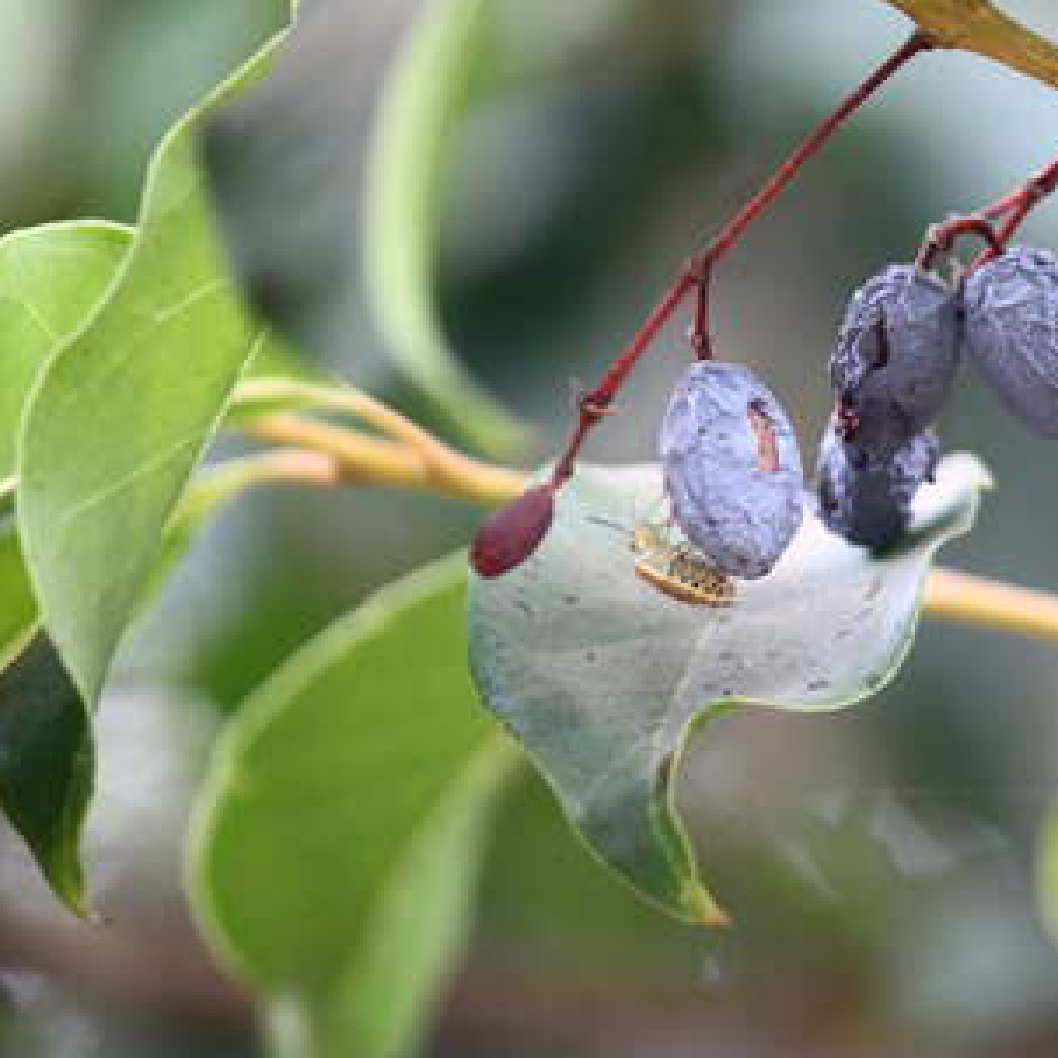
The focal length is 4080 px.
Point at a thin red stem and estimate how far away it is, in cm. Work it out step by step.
Position in the image: (717, 253)
Edge pixels: (553, 483), (916, 33)
Span in the image = √((916 - 553)² + (483 - 33)²) = 578 px
Physical span ≈ 3.3 cm
Distance = focal length × physical span / span in the image = 4080 × 3.3 / 578 = 23.3 cm
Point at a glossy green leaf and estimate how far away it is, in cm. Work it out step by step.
Position in the image: (130, 410)
Edge pixels: (68, 668), (270, 47)
Span in the image = √((270 - 68)² + (668 - 47)²) = 653 px
Physical span ≈ 3.6 cm
Distance = focal length × physical span / span in the image = 4080 × 3.6 / 653 = 22.5 cm
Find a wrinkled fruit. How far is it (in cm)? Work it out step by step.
Position in the image: (731, 469)
Edge pixels: (707, 361), (755, 574)
Span in the image = √((755 - 707)² + (574 - 361)²) = 218 px
Physical span ≈ 1.2 cm
Distance = focal length × physical span / span in the image = 4080 × 1.2 / 218 = 22.5 cm
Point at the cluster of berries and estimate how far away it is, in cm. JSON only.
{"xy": [864, 424], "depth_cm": 23.7}
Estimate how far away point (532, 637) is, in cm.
23.9
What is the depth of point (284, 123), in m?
0.210
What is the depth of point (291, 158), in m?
0.209
